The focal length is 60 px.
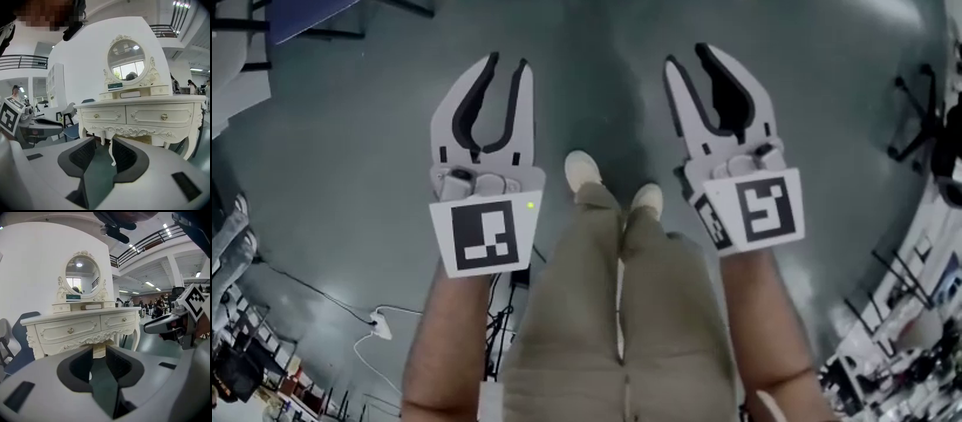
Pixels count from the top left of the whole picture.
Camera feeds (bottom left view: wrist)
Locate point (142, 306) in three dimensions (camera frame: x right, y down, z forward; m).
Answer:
(2.464, -0.700, 3.683)

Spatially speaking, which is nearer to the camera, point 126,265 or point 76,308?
point 76,308

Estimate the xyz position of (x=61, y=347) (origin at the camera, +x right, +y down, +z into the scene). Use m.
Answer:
(-0.223, 0.159, 0.258)

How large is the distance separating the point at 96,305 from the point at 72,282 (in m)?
0.408

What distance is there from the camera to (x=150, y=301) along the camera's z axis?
13.517 ft

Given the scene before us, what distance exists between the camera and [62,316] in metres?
0.244

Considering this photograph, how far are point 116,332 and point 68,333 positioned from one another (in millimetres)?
323

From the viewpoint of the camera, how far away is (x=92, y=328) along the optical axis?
0.355m

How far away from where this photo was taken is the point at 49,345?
0.722 feet

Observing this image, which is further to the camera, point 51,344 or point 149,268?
point 149,268

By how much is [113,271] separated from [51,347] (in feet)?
9.618

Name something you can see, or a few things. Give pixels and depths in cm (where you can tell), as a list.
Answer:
- beige seat (99, 351): 45.7 cm
- blue chair (21, 347)
- white carved dressing table (87, 329): 33.7 cm

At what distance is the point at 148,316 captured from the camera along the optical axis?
13.435ft

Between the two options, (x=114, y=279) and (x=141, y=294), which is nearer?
(x=114, y=279)

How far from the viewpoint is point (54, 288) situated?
17.38 inches

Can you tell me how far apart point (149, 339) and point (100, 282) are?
1.468 metres

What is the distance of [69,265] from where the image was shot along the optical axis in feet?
1.604

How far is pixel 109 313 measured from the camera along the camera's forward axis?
1.314 feet
